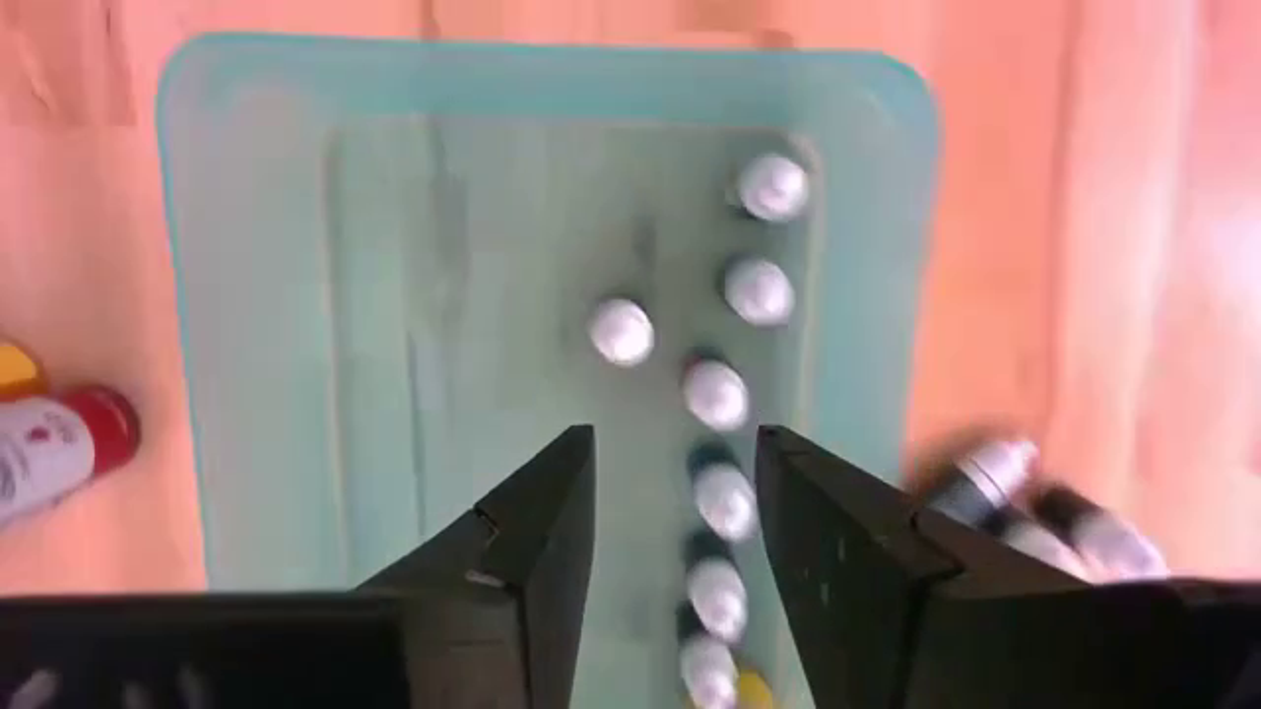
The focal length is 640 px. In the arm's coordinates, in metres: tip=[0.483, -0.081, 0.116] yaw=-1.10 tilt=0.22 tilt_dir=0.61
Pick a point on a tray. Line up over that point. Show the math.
Tray: pixel (393, 296)
Spot straight below the gripper: (667, 355)
Gap right in the image ≈ -0.096 m
Gap up in the image ≈ 0.021 m
Image right, in the arm's axes = (cos(yaw), sin(yaw)) = (cos(-1.10), sin(-1.10)) = (0.454, -0.891)
Image up, in the arm's axes = (-sin(yaw), cos(yaw)) = (0.891, 0.454)
Move = gap right · image right + gap up · image up = -0.096 · (0.454, -0.891) + 0.021 · (0.891, 0.454) = (-0.025, 0.095) m
Target = tip + move = (0.483, -0.081) + (-0.025, 0.095) = (0.458, 0.014) m
Length of the move = √((-0.025)² + 0.095²) = 0.098 m
Lined up before the move (within 0.02 m)? 0.098 ≥ 0.02, so no
